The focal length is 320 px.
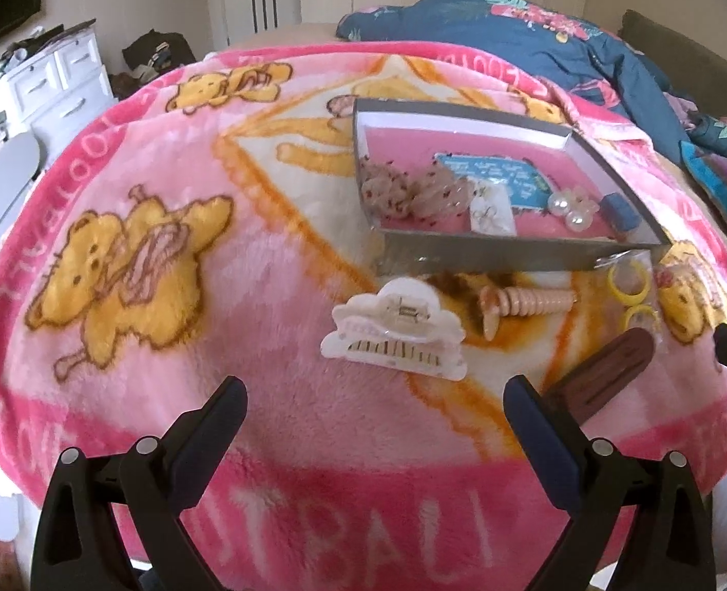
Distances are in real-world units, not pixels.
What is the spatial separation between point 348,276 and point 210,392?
0.363ft

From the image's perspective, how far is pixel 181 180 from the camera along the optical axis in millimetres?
266

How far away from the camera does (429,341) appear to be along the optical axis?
0.14m

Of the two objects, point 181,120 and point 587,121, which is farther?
point 587,121

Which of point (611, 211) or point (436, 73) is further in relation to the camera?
point (436, 73)

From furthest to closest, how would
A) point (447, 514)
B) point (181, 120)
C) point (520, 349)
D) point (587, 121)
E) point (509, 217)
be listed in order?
point (587, 121) > point (181, 120) > point (509, 217) > point (520, 349) > point (447, 514)

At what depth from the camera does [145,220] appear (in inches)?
9.33

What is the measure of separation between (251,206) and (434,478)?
0.23m

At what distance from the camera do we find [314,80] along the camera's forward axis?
43.0cm

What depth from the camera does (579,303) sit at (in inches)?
7.67

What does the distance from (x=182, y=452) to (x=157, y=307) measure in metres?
0.15

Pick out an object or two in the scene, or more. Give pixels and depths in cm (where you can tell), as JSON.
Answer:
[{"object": "pink teddy-bear blanket", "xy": [178, 368], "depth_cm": 15.5}, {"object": "rumpled dark-blue floral duvet", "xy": [554, 43]}]

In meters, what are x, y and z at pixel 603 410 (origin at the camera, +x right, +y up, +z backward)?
(0.151, -0.073, -0.148)

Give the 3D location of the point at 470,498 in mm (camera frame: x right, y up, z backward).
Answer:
(52, -100, -126)

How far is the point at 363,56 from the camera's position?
45.6 cm

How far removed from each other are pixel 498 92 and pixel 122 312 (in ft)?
1.88

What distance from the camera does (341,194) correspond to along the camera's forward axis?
0.833ft

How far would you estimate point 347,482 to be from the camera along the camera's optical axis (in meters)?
0.13
